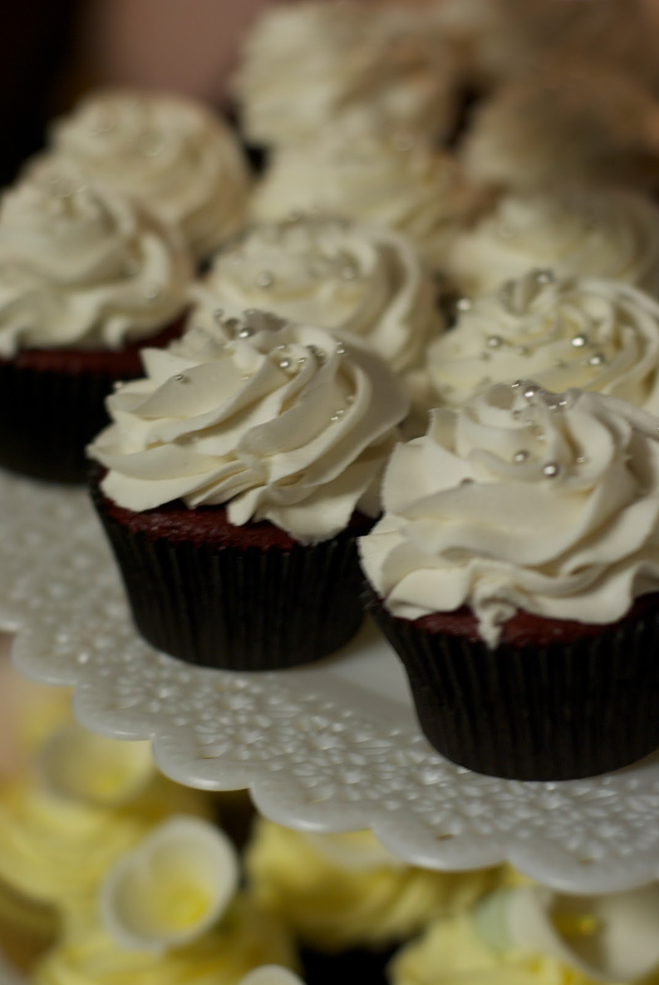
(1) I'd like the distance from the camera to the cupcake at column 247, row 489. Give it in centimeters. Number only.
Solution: 38.0
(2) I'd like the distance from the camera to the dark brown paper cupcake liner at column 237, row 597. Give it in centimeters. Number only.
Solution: 39.3
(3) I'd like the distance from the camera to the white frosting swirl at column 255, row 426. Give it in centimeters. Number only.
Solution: 37.4
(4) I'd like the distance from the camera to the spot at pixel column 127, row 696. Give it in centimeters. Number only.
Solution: 38.0
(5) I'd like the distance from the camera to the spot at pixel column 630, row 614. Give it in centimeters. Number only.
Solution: 34.4
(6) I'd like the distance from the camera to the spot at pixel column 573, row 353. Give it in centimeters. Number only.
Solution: 40.6
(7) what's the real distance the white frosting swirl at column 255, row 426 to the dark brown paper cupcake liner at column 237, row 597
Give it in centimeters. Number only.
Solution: 4.3
